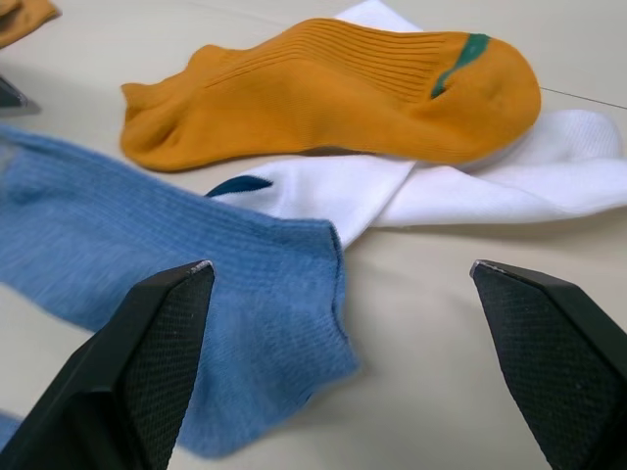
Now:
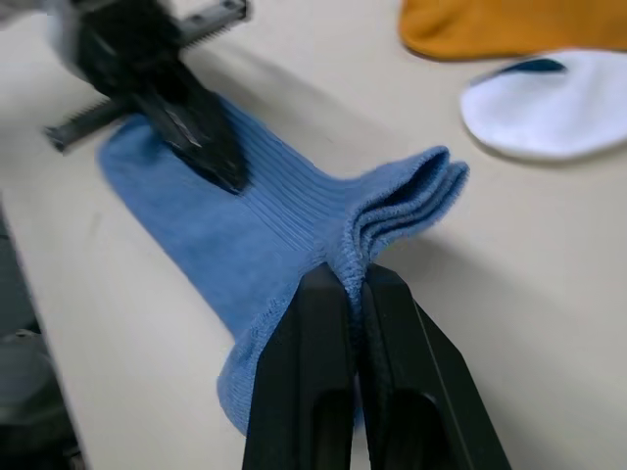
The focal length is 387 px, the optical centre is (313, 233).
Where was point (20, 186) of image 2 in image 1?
out of view
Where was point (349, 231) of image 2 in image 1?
moved
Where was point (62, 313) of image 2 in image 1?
out of view
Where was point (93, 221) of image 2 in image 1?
out of view
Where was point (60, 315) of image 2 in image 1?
out of view
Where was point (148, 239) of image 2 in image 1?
out of view
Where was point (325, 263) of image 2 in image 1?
on the gripper
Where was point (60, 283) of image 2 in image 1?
out of view
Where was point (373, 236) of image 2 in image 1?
on the gripper
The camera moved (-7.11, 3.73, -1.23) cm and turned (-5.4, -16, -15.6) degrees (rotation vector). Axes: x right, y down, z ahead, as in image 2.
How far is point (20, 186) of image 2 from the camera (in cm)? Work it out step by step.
Same point in image 1: out of view, so can't triangulate
Estimated depth ≈ 22.7 cm
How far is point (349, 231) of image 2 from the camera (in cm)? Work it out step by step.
Same point in image 1: it moved, so can't triangulate
Estimated depth ≈ 9.0 cm
